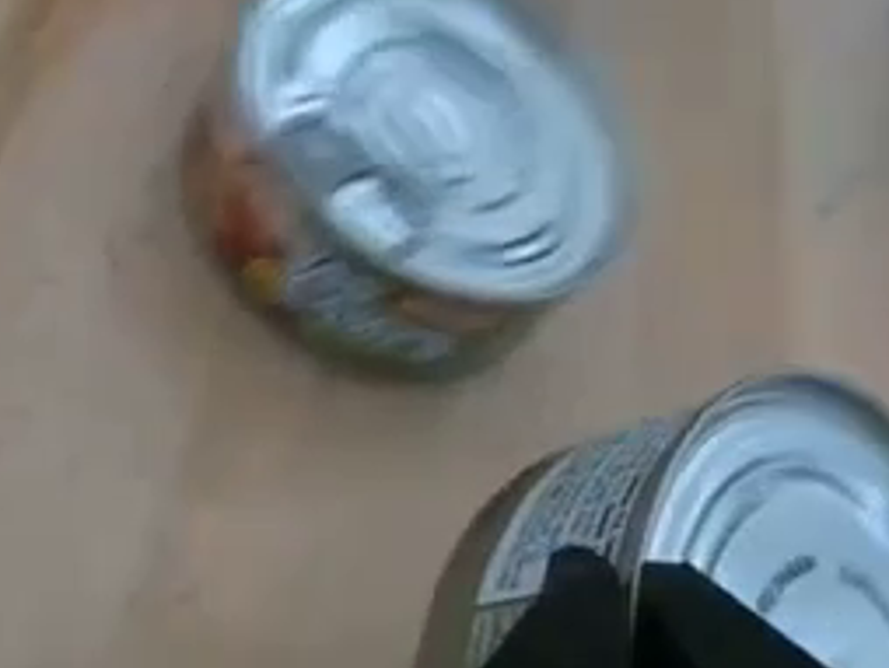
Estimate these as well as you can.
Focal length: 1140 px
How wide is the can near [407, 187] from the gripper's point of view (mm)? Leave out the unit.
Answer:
74
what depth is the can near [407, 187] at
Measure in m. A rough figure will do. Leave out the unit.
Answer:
0.20
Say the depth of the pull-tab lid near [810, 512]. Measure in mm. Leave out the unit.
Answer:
135
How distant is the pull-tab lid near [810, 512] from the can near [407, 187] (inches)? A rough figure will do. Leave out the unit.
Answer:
4
